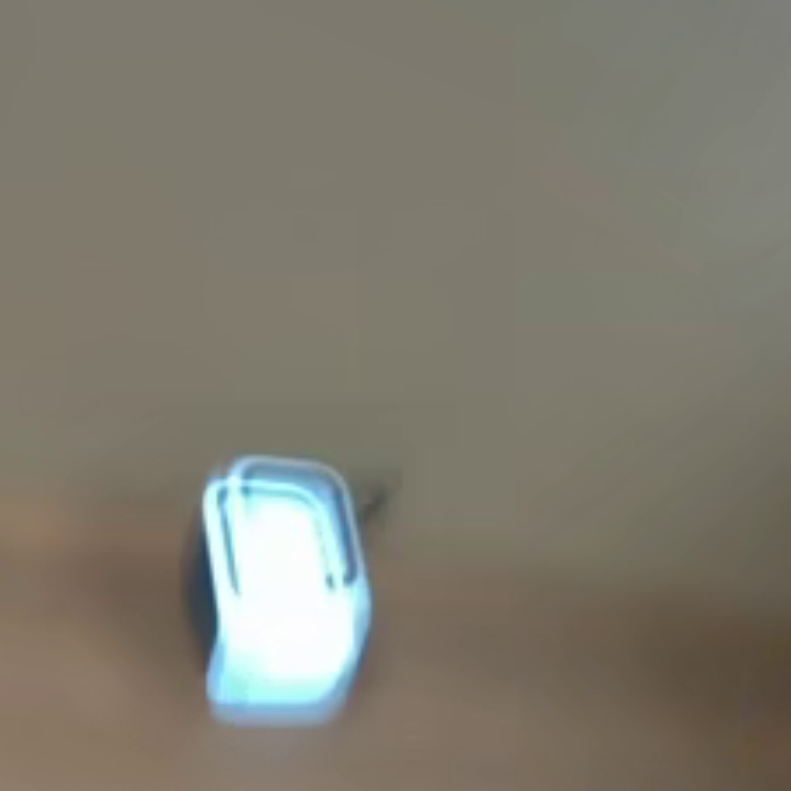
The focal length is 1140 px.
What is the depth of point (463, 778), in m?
0.701
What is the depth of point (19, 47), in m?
0.620
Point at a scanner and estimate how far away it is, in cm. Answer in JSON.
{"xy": [288, 589], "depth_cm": 69.0}
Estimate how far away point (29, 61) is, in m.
0.625
